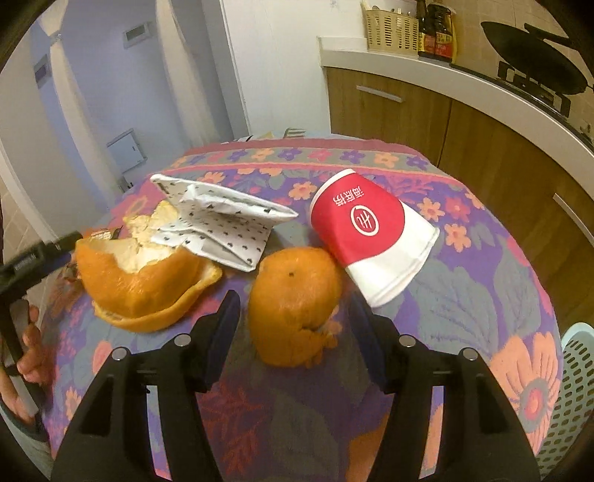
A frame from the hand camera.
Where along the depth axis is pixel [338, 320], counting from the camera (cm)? about 13.3 centimeters
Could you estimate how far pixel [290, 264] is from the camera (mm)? about 122 millimeters
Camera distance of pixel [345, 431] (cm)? about 8.9 centimeters
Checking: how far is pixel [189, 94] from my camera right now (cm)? about 66.3 centimeters
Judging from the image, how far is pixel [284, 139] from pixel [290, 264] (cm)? about 24.1 centimeters
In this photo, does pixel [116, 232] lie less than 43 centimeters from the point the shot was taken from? yes
